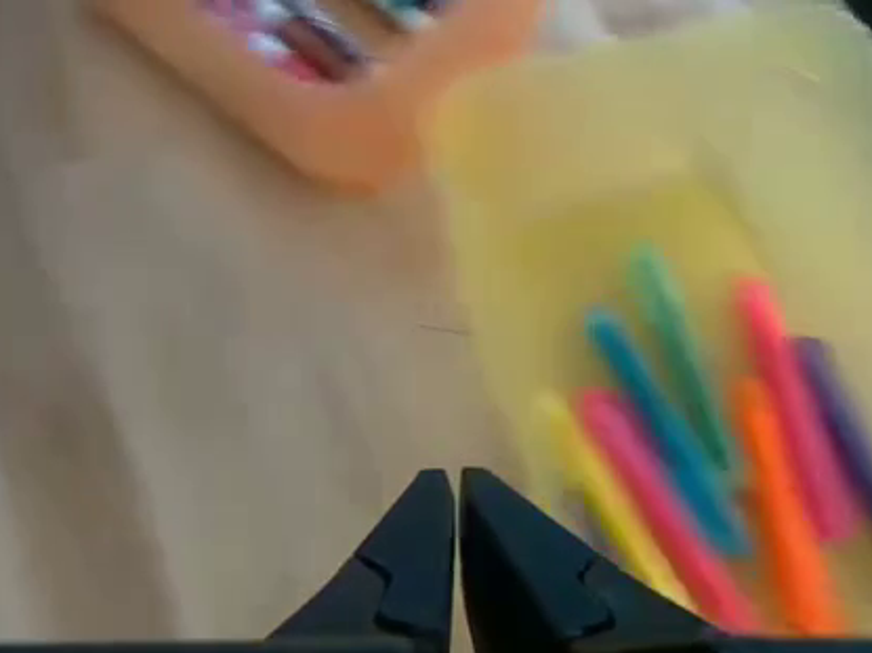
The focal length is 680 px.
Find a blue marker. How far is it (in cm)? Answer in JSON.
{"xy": [688, 465], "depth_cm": 20.1}
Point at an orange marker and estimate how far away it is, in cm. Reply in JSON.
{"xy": [805, 586], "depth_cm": 19.0}
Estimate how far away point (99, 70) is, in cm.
26.9
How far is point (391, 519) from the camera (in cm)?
8.5
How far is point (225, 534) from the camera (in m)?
0.210
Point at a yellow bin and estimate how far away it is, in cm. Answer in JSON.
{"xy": [730, 139], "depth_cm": 22.7}
